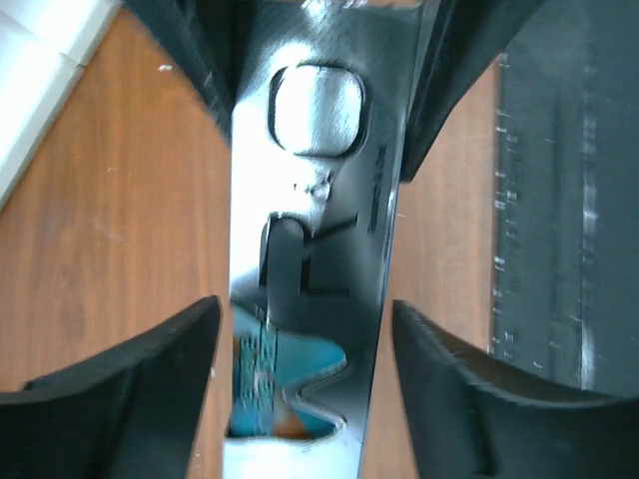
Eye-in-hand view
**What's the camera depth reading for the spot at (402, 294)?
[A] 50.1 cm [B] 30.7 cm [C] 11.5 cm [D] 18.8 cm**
[B]

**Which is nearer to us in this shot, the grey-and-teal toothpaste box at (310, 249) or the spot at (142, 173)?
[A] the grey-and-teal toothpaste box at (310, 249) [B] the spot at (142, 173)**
[A]

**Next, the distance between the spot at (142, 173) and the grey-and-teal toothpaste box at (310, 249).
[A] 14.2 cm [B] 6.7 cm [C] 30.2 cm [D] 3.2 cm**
[C]

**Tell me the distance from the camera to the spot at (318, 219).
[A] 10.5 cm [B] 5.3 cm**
[A]

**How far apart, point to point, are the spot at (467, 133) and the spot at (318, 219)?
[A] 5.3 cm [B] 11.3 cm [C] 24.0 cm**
[C]

